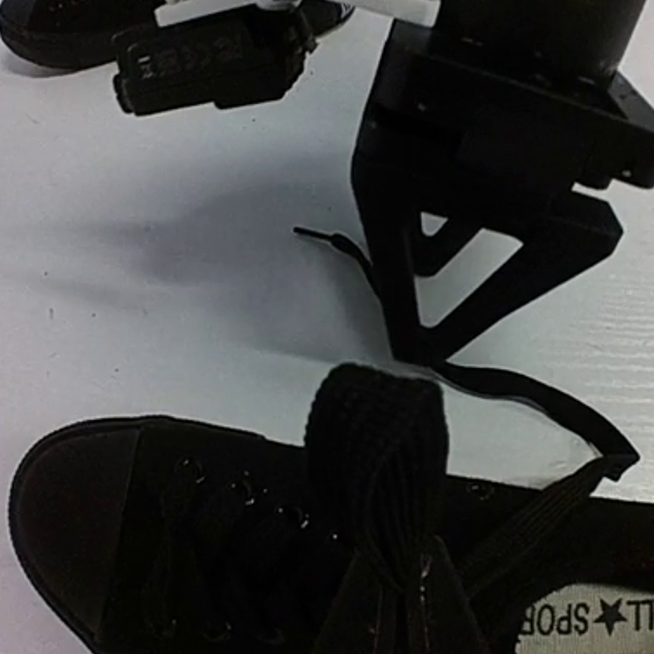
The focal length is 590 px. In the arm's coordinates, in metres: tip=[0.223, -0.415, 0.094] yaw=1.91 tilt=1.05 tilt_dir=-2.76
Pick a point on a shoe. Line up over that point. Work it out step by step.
Shoe: at (207, 554)
Going straight down, the gripper lands at: (429, 582)
Error right in the image ≈ -0.056 m
Error up in the image ≈ 0.002 m
Image right, in the arm's axes = (cos(yaw), sin(yaw)) = (cos(1.91), sin(1.91)) = (-0.333, 0.943)
Image up, in the arm's axes = (-sin(yaw), cos(yaw)) = (-0.943, -0.333)
Move = error right · image right + error up · image up = -0.056 · (-0.333, 0.943) + 0.002 · (-0.943, -0.333) = (0.017, -0.053) m
Target = tip + move = (0.223, -0.415) + (0.017, -0.053) = (0.240, -0.468) m
Distance to move = √(0.017² + (-0.053)²) = 0.056 m
Lined up to begin with (within 0.02 m)? 0.056 ≥ 0.02, so no
